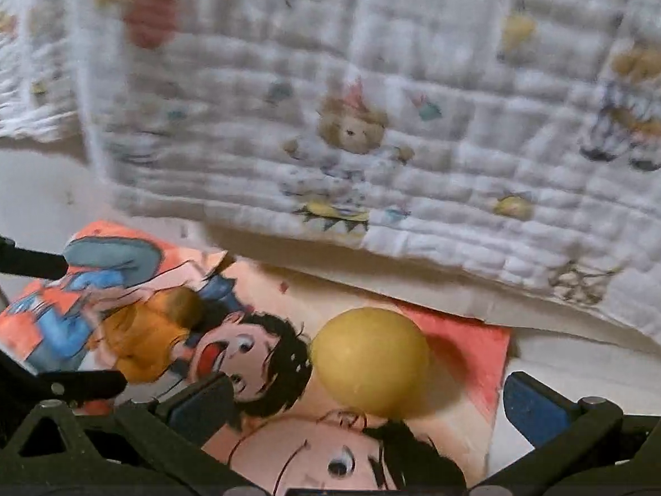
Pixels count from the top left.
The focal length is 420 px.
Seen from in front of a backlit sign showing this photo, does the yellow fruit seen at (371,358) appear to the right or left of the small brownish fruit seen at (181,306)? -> right
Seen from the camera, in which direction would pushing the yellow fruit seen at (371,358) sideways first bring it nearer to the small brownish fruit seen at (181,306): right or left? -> left
